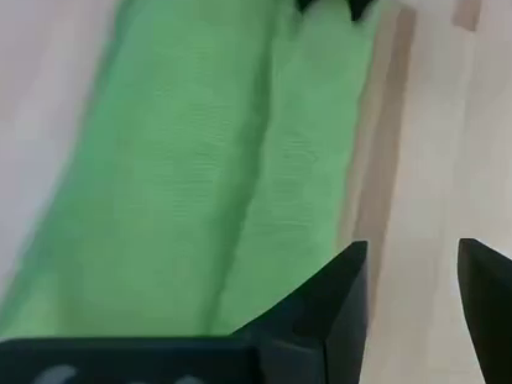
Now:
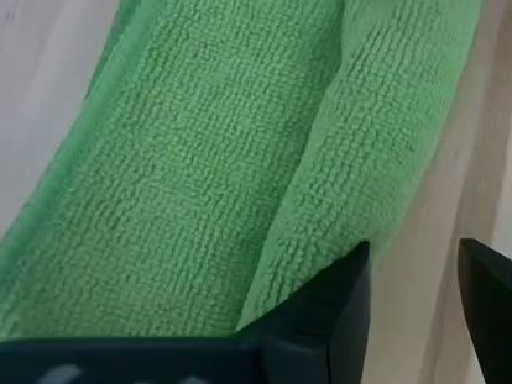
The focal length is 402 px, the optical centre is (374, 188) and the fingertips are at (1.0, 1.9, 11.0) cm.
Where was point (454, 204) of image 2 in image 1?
[355, 204]
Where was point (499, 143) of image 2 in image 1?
[391, 157]
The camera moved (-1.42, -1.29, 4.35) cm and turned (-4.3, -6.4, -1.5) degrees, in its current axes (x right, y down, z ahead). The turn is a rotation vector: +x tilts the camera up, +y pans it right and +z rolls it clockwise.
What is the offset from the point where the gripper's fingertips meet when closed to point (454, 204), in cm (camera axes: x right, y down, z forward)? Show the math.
Same point in image 1: (355, 204)
Lens distortion: small
Corrected for the turn = (355, 204) rotated by (4.3, 6.4, 1.5) degrees = (400, 174)
Disparity in x = 400 − 454 = -54 px
Pixels from centre = 400 − 374 = 26 px
Depth = (focal length × move right − pixels from centre × move ahead) / disparity = (402 × (-1.42) − 26 × 4.35) / (-54) = (-570.84 − 113.1) / (-54) = -683.94 / (-54) = 12.7 cm
Right of the camera = (x − centre x) × depth / focal length = (454 − 374) × 12.7 / 402 = 2.5 cm
Down from the camera = (y − centre y) × depth / focal length = (204 − 188) × 12.7 / 402 = 0.5 cm
Offset = (right, down, depth) − fingertips = (2.5, 0.5, 12.7) − (1.0, 1.9, 11.0) = (1.5, -1.4, 1.7) cm
Between the fingers? no
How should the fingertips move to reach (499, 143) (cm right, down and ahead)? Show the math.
Same point in image 1: (391, 157)
Lens distortion: small
Corrected for the turn = (391, 157) rotated by (4.3, 6.4, 1.5) degrees = (438, 127)
Disparity in x = 438 − 499 = -61 px
Pixels from centre = 438 − 374 = 64 px
Depth = (focal length × move right − pixels from centre × move ahead) / disparity = (402 × (-1.42) − 64 × 4.35) / (-61) = (-570.84 − 278.4) / (-61) = -849.24 / (-61) = 13.9 cm
Right of the camera = (x − centre x) × depth / focal length = (499 − 374) × 13.9 / 402 = 4.3 cm
Down from the camera = (y − centre y) × depth / focal length = (143 − 188) × 13.9 / 402 = -1.6 cm
Offset = (right, down, depth) − fingertips = (4.3, -1.6, 13.9) − (1.0, 1.9, 11.0) = (3.3, -3.5, 2.9) cm
Between the fingers? no
